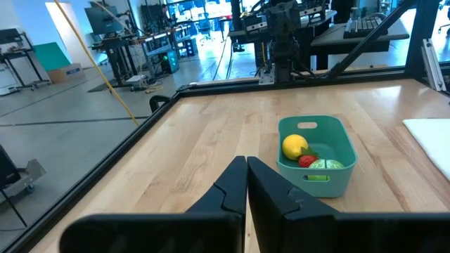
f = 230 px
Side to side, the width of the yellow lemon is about 4.2 cm.
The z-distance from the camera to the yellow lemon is 37.0 cm.
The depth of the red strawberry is 34.4 cm.
